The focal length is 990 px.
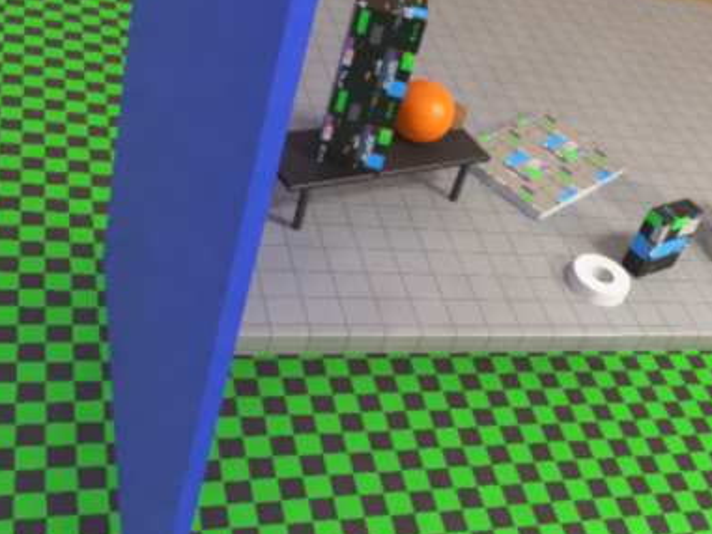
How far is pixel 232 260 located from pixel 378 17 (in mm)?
291

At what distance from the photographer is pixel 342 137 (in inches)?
42.79

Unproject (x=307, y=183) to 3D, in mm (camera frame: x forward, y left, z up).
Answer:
(1073, 52, 89)

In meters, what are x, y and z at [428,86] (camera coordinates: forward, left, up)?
(1.155, -0.085, 0.211)

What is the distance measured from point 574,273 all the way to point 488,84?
1.447ft

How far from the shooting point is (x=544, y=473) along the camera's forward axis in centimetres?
196.7

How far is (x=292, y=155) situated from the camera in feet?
3.626

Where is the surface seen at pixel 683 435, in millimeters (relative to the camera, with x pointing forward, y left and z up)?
(2139, -720, -374)

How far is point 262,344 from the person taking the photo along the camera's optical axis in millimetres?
998

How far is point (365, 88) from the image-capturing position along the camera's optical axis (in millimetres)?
1046

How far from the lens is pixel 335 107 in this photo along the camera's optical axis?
3.488 feet

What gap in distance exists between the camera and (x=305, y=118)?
1.298 meters

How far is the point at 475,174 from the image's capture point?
1.296 meters

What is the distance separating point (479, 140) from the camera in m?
1.332

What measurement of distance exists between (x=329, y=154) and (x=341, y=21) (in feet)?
1.616
